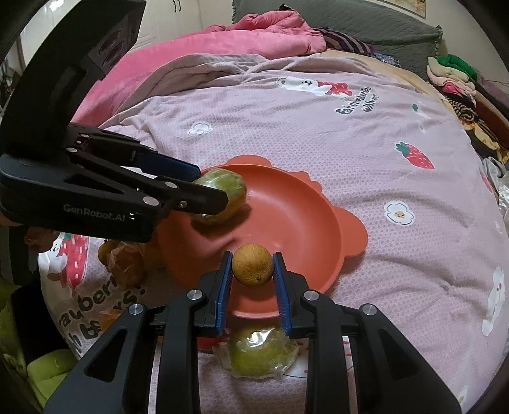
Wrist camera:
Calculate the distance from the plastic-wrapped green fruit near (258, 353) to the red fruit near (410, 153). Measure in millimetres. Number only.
313
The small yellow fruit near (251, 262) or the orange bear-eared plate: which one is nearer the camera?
small yellow fruit
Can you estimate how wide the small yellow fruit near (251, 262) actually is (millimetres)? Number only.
23
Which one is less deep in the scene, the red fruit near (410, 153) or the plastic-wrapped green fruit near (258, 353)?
plastic-wrapped green fruit
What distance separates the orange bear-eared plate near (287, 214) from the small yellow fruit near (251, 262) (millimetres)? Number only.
78
